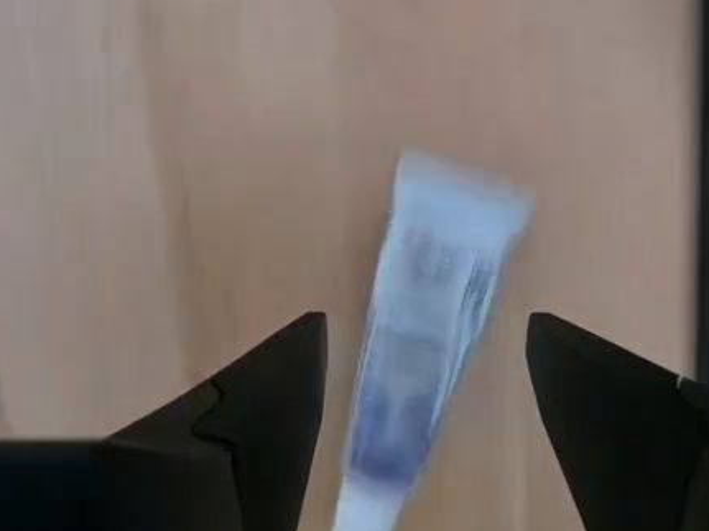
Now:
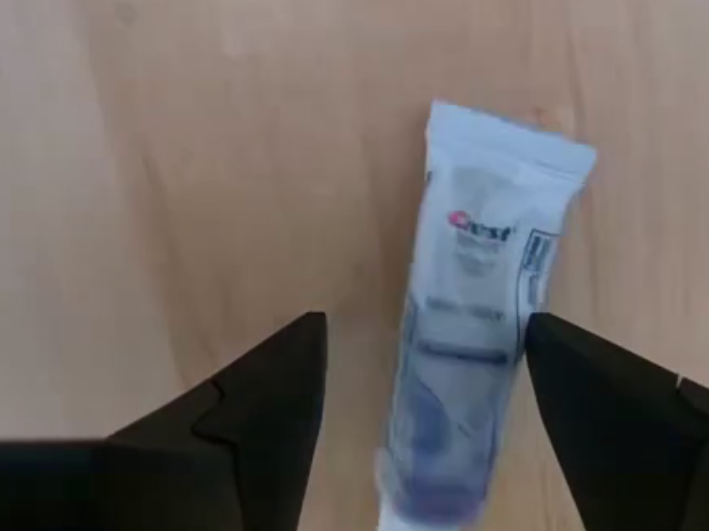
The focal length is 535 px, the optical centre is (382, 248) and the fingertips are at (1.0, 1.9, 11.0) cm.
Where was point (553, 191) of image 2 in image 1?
[494, 230]
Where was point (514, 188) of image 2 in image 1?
[464, 224]
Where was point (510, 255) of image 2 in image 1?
[458, 278]
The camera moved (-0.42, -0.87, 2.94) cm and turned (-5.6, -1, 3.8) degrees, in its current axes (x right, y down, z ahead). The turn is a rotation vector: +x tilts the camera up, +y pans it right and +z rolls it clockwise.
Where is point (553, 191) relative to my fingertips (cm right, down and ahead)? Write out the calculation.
Match in image 1: (494, 230)
Lens distortion: small
Without the rotation = (494, 230) rotated by (5.6, 1, -3.8) degrees = (502, 169)
Disparity in x = 502 − 553 = -51 px
Pixels from centre = 502 − 382 = 120 px
Depth = (focal length × move right − pixels from centre × move ahead) / disparity = (535 × (-0.42) − 120 × 2.94) / (-51) = (-224.7 − 352.8) / (-51) = -577.5 / (-51) = 11.3 cm
Right of the camera = (x − centre x) × depth / focal length = (553 − 382) × 11.3 / 535 = 3.6 cm
Down from the camera = (y − centre y) × depth / focal length = (191 − 248) × 11.3 / 535 = -1.2 cm
Offset = (right, down, depth) − fingertips = (3.6, -1.2, 11.3) − (1.0, 1.9, 11.0) = (2.6, -3.1, 0.3) cm
Is that point where the fingertips would close? no
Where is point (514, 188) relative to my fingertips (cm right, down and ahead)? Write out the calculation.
Match in image 1: (464, 224)
Lens distortion: small
Without the rotation = (464, 224) rotated by (5.6, 1, -3.8) degrees = (471, 165)
Disparity in x = 471 − 514 = -43 px
Pixels from centre = 471 − 382 = 89 px
Depth = (focal length × move right − pixels from centre × move ahead) / disparity = (535 × (-0.42) − 89 × 2.94) / (-43) = (-224.7 − 261.66) / (-43) = -486.36 / (-43) = 11.3 cm
Right of the camera = (x − centre x) × depth / focal length = (514 − 382) × 11.3 / 535 = 2.8 cm
Down from the camera = (y − centre y) × depth / focal length = (188 − 248) × 11.3 / 535 = -1.3 cm
Offset = (right, down, depth) − fingertips = (2.8, -1.3, 11.3) − (1.0, 1.9, 11.0) = (1.8, -3.2, 0.3) cm
Is that point where the fingertips would close? no
